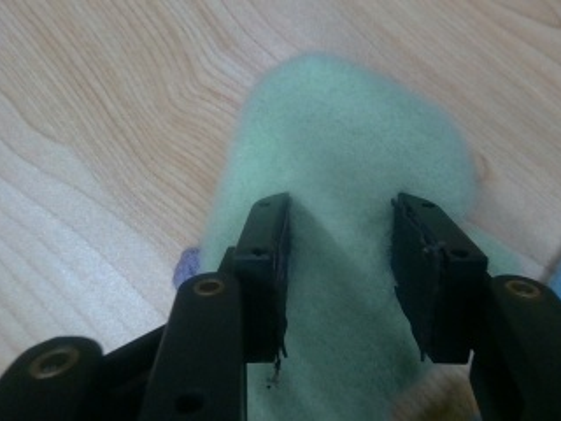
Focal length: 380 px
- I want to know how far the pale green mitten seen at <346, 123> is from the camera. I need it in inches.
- 4.0 inches
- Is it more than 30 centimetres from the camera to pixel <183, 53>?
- no
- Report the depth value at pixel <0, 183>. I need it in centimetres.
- 12.9 centimetres
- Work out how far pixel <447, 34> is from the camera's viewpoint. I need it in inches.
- 5.2 inches
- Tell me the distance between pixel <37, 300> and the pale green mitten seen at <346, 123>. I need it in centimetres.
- 10.6 centimetres
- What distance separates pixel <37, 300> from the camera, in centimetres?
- 12.0 centimetres
